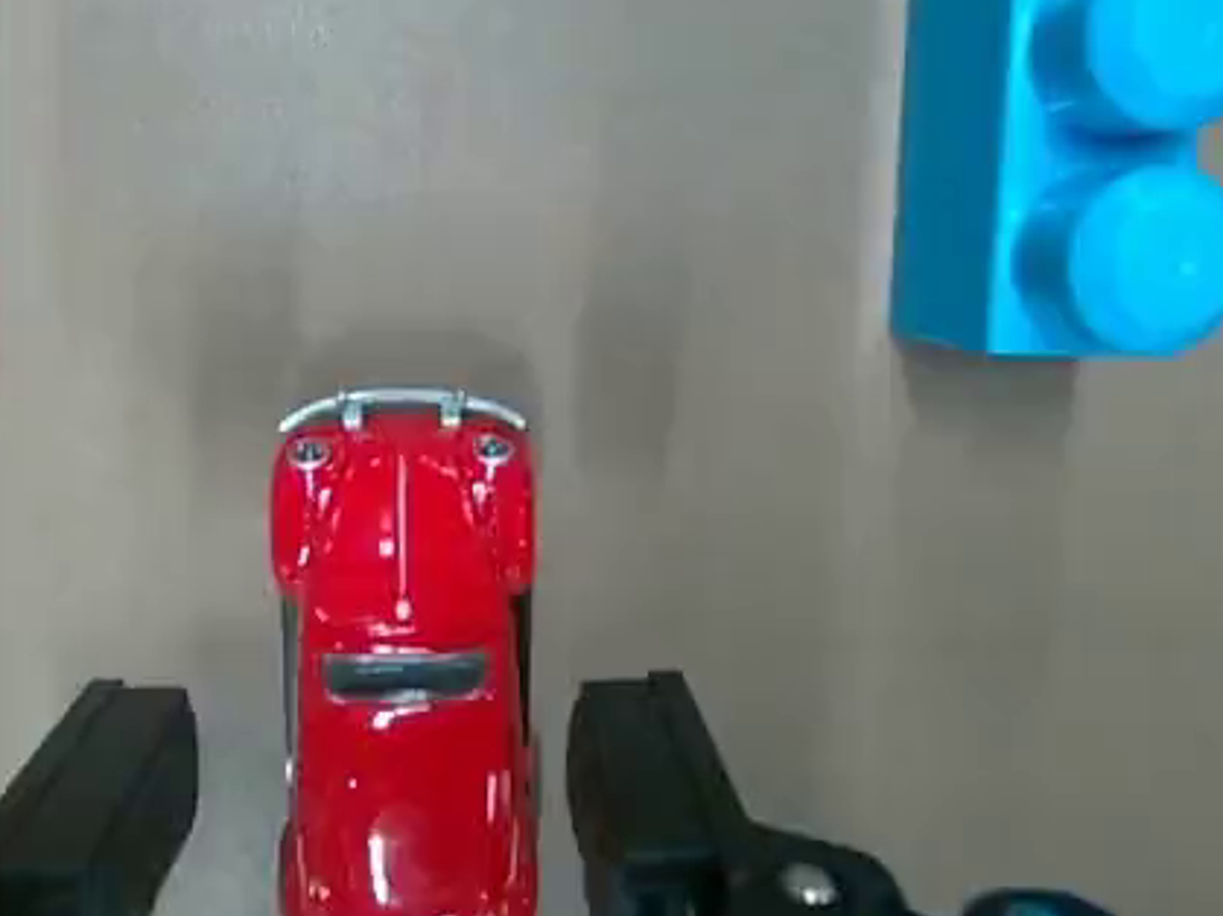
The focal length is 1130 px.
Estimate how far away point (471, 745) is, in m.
0.180
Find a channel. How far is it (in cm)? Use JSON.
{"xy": [450, 33], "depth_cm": 20.1}
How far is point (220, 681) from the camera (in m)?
0.212
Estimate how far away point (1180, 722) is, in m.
0.223
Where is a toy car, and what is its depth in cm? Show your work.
Location: (407, 526)
Edges: (285, 705), (530, 703)
Apparent span = √((530 − 285)² + (705 − 703)²) = 245 px
Physical span ≈ 4.0 cm
Depth = focal length × physical span / apparent span = 1130 × 4.0 / 245 = 18.4 cm
